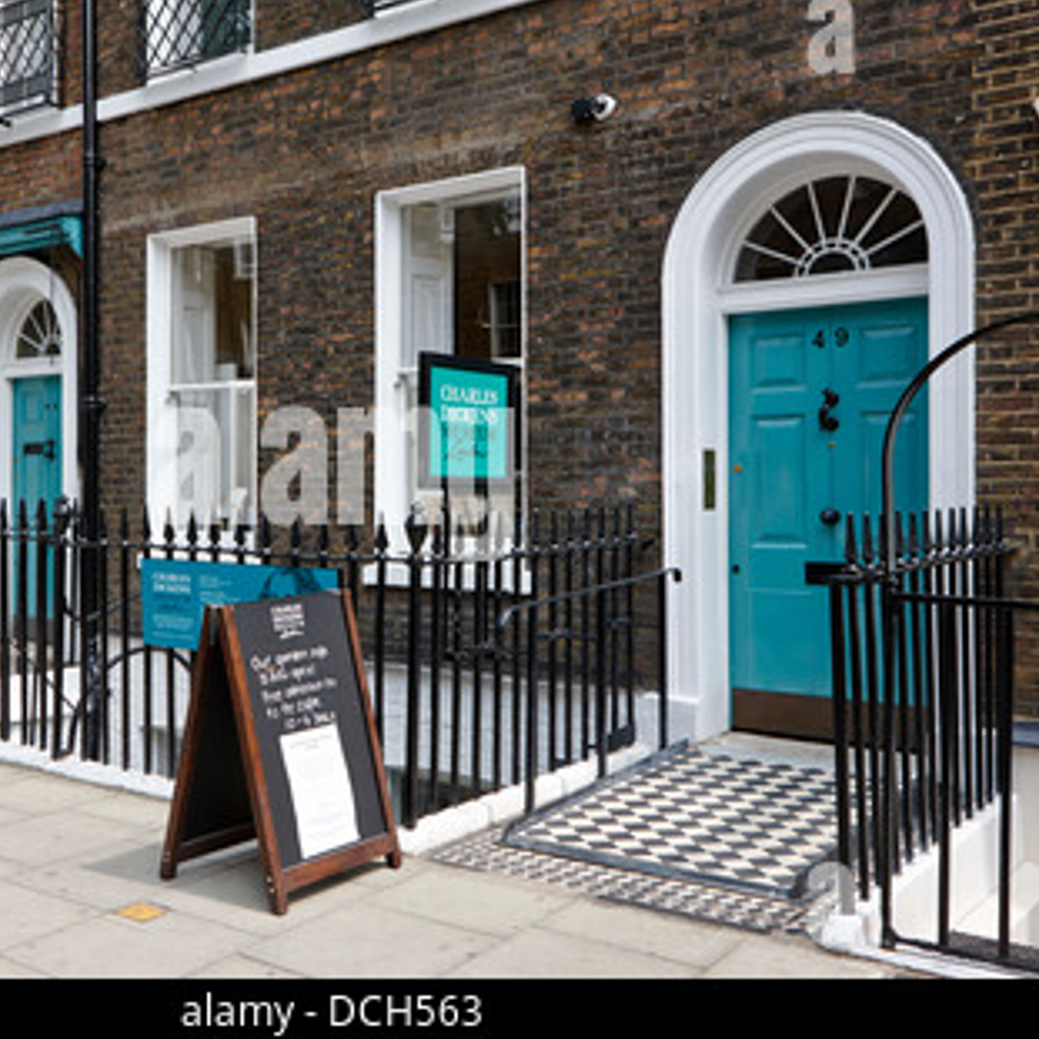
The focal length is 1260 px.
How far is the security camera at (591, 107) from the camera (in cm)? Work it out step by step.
Endpoints: (570, 114), (619, 104)
True size: about 28.4 cm
Size in pixels = sqrt((619 - 570)^2 + (114 - 104)^2) = 50 px
Distance from the camera = focal length * true size / size in pixels = 1260 * 28.4 / 50 = 715.7 cm
